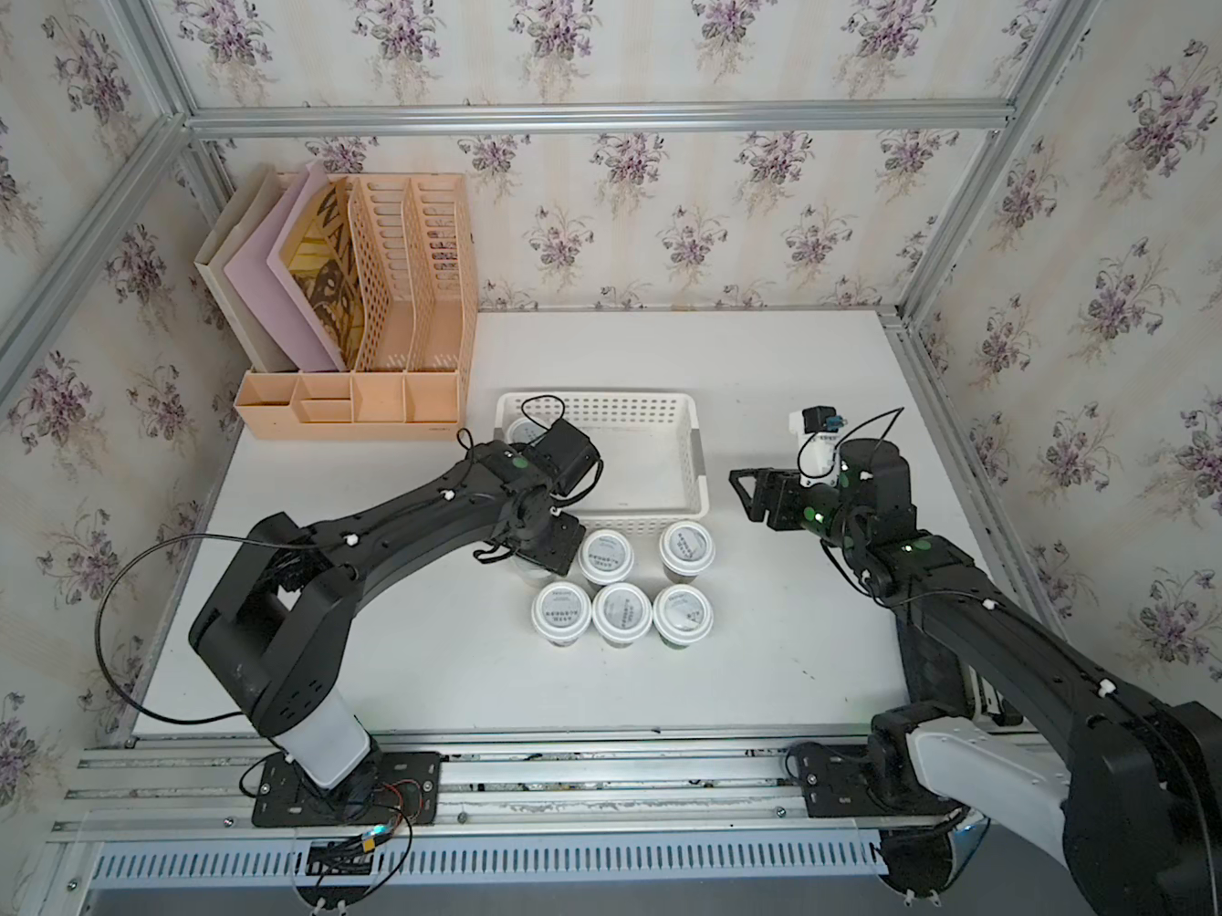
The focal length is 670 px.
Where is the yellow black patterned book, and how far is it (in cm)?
(338, 306), 103.6 cm
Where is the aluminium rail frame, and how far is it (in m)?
(679, 816), 0.734 m
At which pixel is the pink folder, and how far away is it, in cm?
(283, 310), 93.5 cm
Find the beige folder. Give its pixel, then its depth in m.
(256, 339), 0.963 m
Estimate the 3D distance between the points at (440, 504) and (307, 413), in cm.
57.2
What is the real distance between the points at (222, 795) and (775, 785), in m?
0.628
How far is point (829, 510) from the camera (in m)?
0.733
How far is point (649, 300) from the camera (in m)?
1.263
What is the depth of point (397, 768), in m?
0.758
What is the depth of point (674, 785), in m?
0.760
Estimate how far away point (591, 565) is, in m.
0.841
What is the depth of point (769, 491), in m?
0.776
